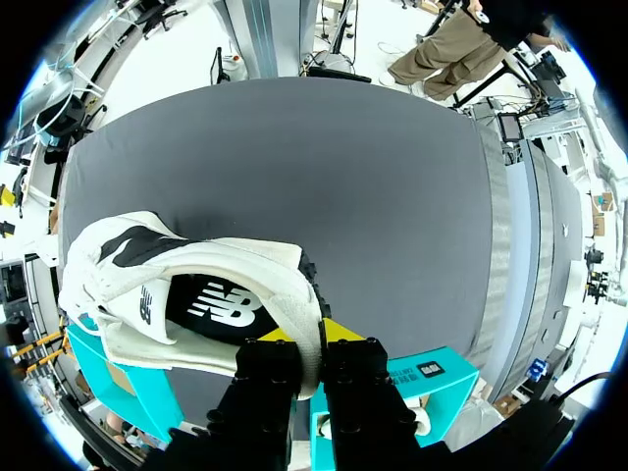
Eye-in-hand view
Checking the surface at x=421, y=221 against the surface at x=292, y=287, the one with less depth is the surface at x=292, y=287.
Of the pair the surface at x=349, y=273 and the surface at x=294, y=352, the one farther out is the surface at x=349, y=273.
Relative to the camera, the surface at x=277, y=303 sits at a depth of 9.2 cm.
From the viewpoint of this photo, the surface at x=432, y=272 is 40.2 cm away.
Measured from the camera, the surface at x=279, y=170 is 37.9 cm away.
